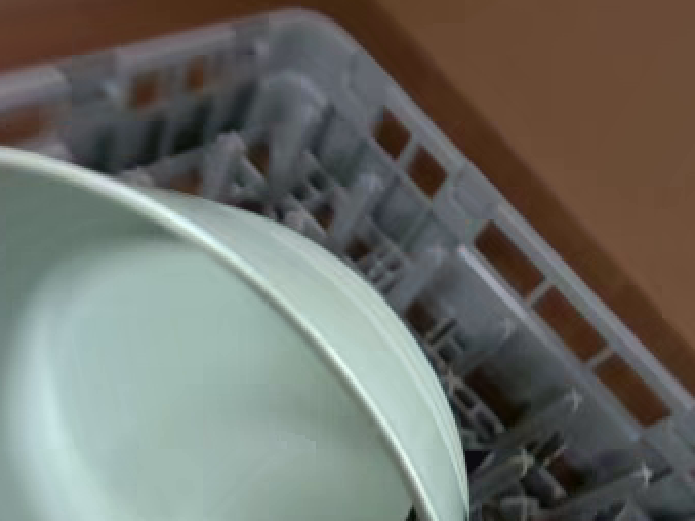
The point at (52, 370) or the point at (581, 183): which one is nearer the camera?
point at (52, 370)
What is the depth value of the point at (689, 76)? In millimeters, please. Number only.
439
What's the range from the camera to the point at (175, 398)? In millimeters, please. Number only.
147
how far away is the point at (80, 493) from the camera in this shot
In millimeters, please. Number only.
147
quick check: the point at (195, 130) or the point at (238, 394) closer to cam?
point at (238, 394)
